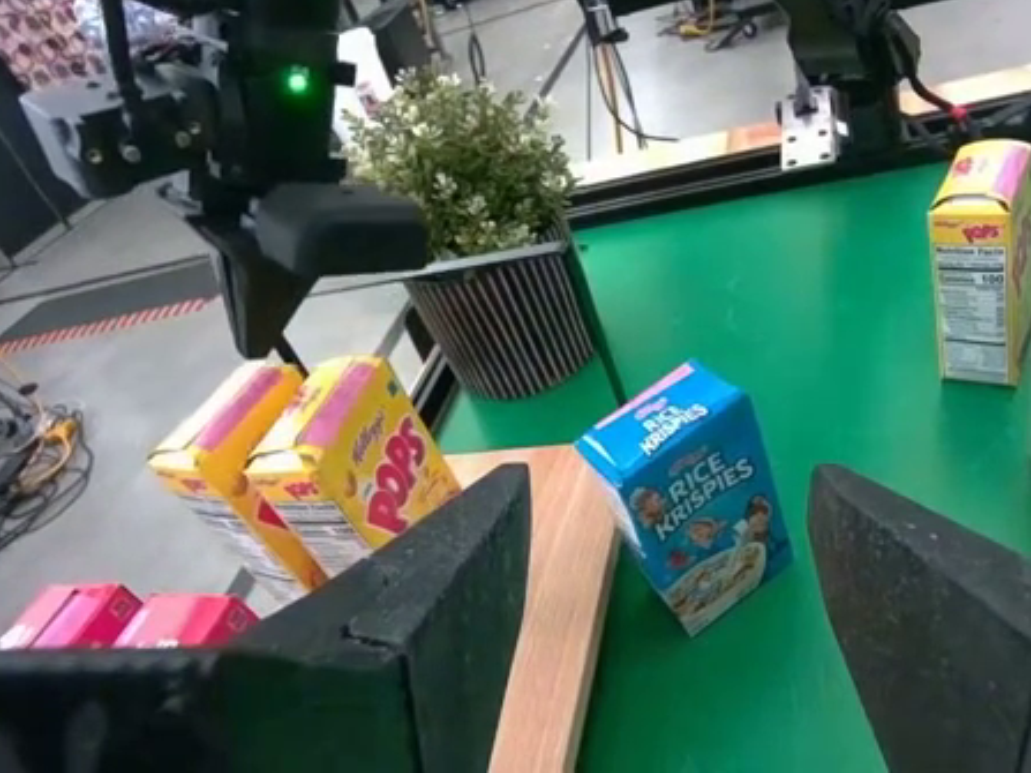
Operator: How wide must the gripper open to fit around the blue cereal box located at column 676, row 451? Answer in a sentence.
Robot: The width of the blue cereal box located at column 676, row 451 is 76 millimetres.
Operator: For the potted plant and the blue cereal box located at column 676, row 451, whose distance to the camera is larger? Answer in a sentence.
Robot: Between the potted plant and the blue cereal box located at column 676, row 451, the greater distance from the camera belongs to the potted plant.
